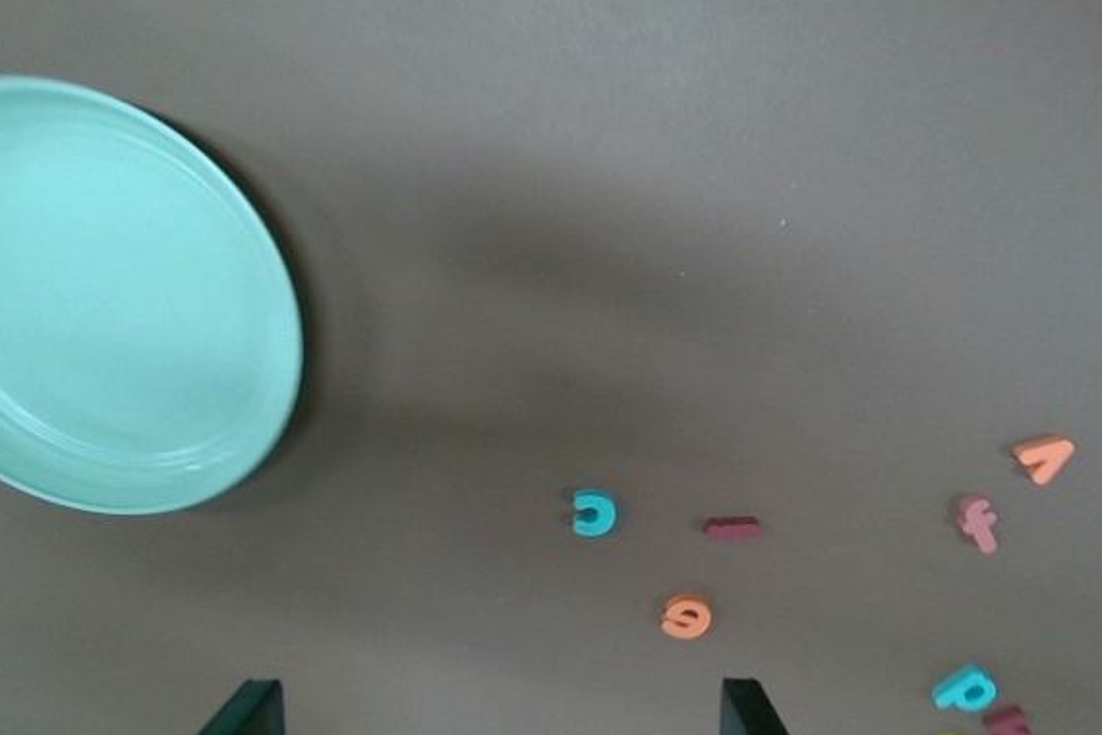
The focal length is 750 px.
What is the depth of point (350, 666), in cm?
43.7
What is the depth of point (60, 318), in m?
0.353
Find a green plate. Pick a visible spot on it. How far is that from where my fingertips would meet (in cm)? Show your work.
Where the fingertips would meet: at (504, 696), depth ~ 16.4 cm
Green plate: at (113, 318), depth ~ 35.2 cm
Ahead = object depth - fingertip depth = 35.2 - 16.4 = 18.8 cm
Right of the fingertips ~ -19.7 cm
Down from the fingertips ~ -10.7 cm
Total distance = sqrt(ahead**2 + right**2 + down**2) = sqrt(18.8**2 + (-19.7)**2 + (-10.7)**2) = 29.3 cm
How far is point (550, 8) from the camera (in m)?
0.303
